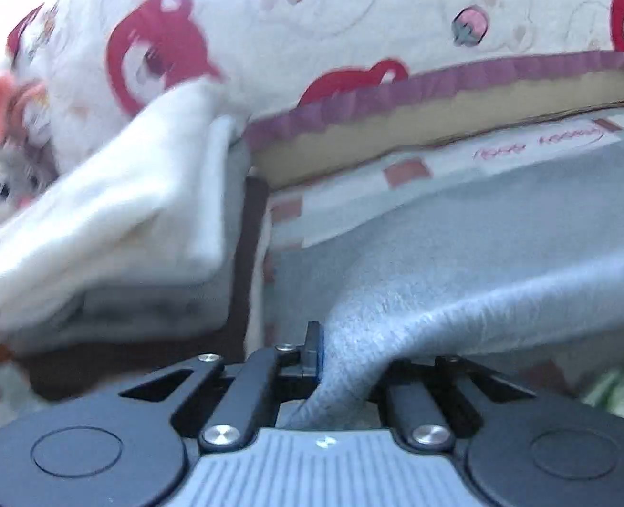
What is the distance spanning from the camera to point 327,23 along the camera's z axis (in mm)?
465

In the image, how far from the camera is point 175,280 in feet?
0.788

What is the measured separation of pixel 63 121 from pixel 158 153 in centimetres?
45.2

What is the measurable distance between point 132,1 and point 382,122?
0.480m

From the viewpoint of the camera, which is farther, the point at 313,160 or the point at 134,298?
the point at 313,160

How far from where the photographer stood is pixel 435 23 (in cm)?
46.2

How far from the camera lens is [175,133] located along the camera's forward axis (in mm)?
276

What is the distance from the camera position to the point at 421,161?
1.866 ft

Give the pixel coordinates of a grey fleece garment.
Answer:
[511, 241]

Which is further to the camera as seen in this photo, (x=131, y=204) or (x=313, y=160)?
(x=313, y=160)

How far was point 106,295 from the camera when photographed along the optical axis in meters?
0.250

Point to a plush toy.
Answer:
[10, 174]

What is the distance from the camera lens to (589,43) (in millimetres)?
444

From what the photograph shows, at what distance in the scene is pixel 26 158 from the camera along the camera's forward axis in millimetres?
488

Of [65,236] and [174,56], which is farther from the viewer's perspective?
[174,56]

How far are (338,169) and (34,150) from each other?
57.6 cm

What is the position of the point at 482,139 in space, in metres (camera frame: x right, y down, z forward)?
(0.306, -0.208, 0.573)

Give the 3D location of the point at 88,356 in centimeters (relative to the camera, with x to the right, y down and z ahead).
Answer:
(-20.6, 9.5, 27.3)

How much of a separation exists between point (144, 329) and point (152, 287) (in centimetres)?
4.7
